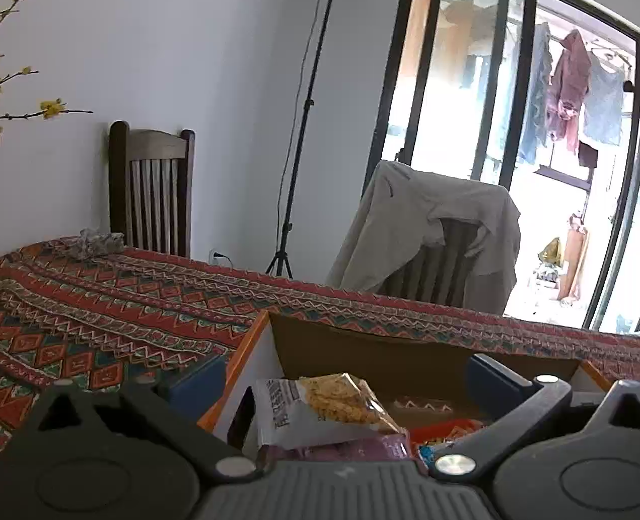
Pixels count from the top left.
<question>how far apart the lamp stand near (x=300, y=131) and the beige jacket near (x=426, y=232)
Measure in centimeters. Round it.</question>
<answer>Roughly 80 cm</answer>
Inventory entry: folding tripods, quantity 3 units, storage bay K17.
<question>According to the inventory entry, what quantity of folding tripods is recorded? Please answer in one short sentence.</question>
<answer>The recorded quantity is 3 units.</answer>
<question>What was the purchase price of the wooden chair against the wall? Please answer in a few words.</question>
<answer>Cannot be determined from the photo.</answer>
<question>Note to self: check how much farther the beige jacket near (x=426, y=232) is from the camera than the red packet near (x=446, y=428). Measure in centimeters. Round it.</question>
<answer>Roughly 85 cm</answer>
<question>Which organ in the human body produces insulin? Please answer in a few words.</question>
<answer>The pancreas.</answer>
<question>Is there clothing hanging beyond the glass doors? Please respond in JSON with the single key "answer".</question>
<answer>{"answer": "yes"}</answer>
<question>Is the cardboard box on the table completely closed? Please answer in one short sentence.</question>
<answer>No, the box is open.</answer>
